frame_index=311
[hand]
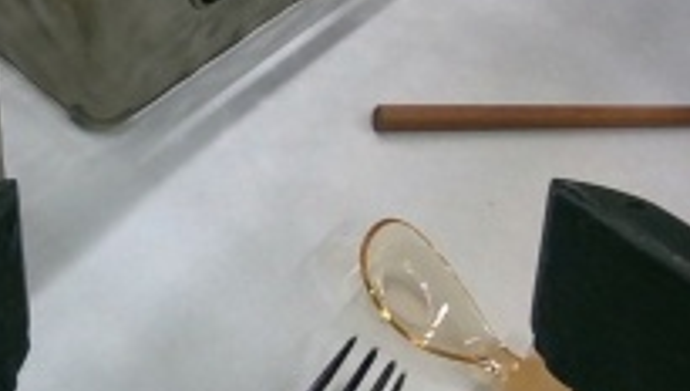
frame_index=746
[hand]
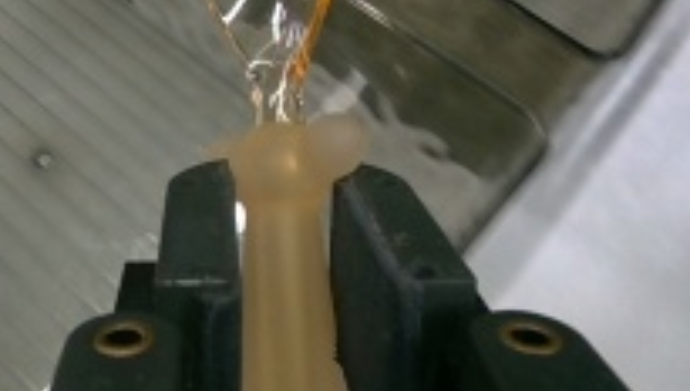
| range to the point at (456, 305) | 8 centimeters. |
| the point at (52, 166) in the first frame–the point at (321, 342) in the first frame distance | 9 centimeters. |
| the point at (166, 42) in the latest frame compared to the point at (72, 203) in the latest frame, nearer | The point at (72, 203) in the latest frame. |
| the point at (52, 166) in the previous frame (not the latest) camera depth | 20 centimeters. |
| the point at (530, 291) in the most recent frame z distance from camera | 27 centimeters. |
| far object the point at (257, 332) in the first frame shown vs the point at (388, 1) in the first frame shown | The point at (388, 1) in the first frame shown. |
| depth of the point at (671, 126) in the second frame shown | 32 centimeters. |
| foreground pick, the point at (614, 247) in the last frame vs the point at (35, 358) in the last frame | The point at (35, 358) in the last frame. |
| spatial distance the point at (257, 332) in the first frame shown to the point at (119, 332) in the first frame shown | 4 centimeters. |
